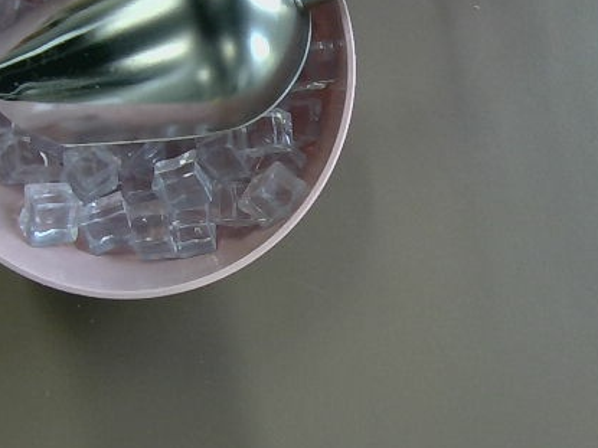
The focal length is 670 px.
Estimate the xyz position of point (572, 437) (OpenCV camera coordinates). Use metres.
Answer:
(0.159, 0.124, 0.373)

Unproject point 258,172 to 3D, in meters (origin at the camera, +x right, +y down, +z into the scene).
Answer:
(-0.020, -0.025, 0.329)

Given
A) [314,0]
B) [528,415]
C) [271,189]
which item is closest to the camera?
[314,0]

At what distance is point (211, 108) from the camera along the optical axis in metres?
0.30

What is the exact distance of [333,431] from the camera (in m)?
0.38

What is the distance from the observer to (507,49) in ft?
1.25

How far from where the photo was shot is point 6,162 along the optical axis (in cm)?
33.8

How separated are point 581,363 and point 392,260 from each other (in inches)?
4.93

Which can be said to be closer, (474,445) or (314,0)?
(314,0)

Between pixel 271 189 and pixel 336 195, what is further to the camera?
pixel 336 195

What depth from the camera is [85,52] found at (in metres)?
0.29

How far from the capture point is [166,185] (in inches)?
13.12

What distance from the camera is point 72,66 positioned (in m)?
0.30

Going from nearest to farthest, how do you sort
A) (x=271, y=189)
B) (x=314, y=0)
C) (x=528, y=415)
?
1. (x=314, y=0)
2. (x=271, y=189)
3. (x=528, y=415)

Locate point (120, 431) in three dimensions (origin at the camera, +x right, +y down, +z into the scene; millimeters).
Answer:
(-102, 120, 387)

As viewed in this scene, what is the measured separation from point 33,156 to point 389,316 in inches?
8.10

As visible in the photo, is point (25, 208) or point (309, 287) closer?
point (25, 208)

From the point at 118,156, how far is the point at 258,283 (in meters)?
0.11

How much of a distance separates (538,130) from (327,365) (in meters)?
0.18

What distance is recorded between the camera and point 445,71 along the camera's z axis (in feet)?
1.26

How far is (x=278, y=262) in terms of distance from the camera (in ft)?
1.26

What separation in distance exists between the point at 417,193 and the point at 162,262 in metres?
0.15

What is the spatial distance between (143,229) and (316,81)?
0.11 metres
